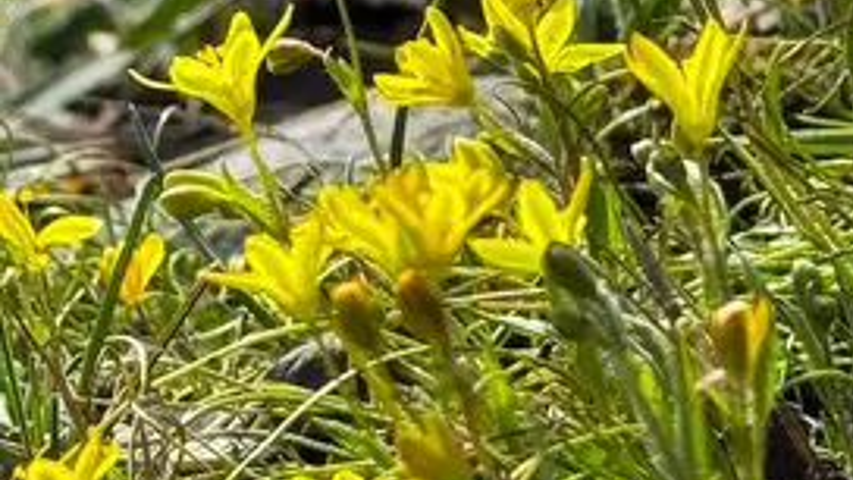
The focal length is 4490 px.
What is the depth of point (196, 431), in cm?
63.7
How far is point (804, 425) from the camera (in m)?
0.614
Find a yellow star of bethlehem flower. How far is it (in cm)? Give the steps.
Location: (415, 211)
Edge pixels: (330, 236), (509, 183)
Span in pixels = √((509 − 330)² + (236 − 183)²) = 187 px
True span ≈ 2.2 cm
Distance = focal length × true span ÷ span in pixels = 4490 × 2.2 ÷ 187 = 52.8 cm
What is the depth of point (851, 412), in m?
0.610
